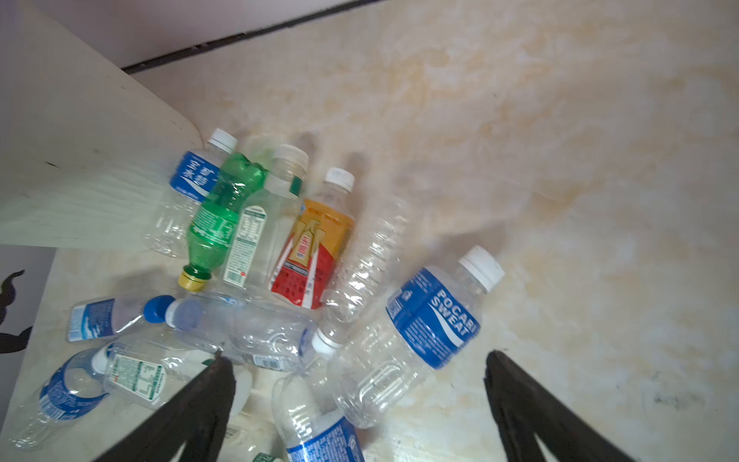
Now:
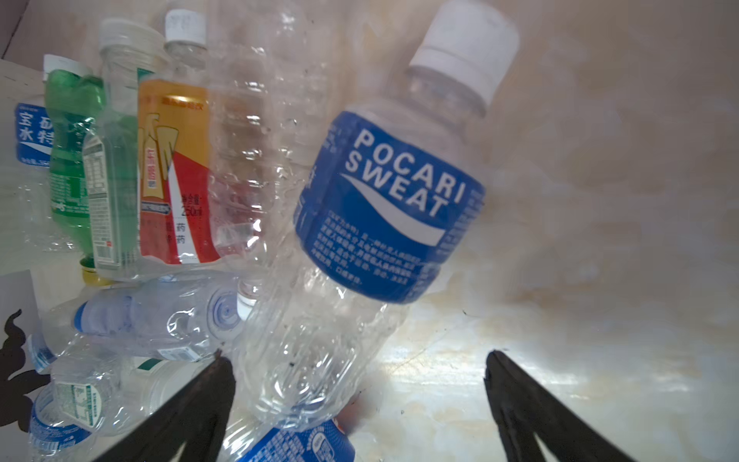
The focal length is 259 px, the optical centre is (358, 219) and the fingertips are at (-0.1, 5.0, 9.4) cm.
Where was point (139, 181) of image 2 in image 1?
[289, 249]
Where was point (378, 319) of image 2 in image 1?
[421, 373]
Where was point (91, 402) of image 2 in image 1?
[157, 380]
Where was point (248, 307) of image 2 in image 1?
[325, 344]
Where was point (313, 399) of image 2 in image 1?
[378, 406]
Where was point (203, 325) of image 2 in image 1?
[294, 347]
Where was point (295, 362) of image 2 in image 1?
[376, 383]
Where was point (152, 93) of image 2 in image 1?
[322, 211]
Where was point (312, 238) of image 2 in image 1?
[406, 325]
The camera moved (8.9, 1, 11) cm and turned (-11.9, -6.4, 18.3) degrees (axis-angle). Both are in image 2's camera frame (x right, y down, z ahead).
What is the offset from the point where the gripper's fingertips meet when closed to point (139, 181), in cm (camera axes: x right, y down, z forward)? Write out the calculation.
Same point in image 1: (289, 249)
Lens distortion: small
Corrected for the turn = (289, 249) rotated by (11.9, 6.4, -18.3) degrees = (323, 211)
Parallax in x = 323 − 139 = 184 px
Pixels from centre = 323 − 358 = -35 px
Depth = (focal length × move right − pixels from centre × move ahead) / parallax = (259 × 8.9 − (-35) × 11) / 184 = (2305.1 − (-385)) / 184 = 2690.1 / 184 = 14.6 cm
Right of the camera ≈ -12.3 cm
Down from the camera ≈ -2.0 cm
From the fingertips = (right, down, depth) − fingertips = (-12.3, -2.0, 14.6) − (-0.1, 5.0, 9.4) = (-12.2, -7.0, 5.2) cm
Would closing now pinch that exact spot? no
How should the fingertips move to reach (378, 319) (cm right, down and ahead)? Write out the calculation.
Same point in image 1: (421, 373)
Lens distortion: small
Corrected for the turn = (421, 373) rotated by (11.9, 6.4, -18.3) degrees = (481, 283)
Parallax in x = 481 − 378 = 103 px
Pixels from centre = 481 − 358 = 123 px
Depth = (focal length × move right − pixels from centre × move ahead) / parallax = (259 × 8.9 − 123 × 11) / 103 = (2305.1 − 1353) / 103 = 952.1 / 103 = 9.2 cm
Right of the camera ≈ 0.7 cm
Down from the camera ≈ 3.4 cm
From the fingertips = (right, down, depth) − fingertips = (0.7, 3.4, 9.2) − (-0.1, 5.0, 9.4) = (0.8, -1.6, -0.2) cm
Would closing now pinch that exact spot? maybe
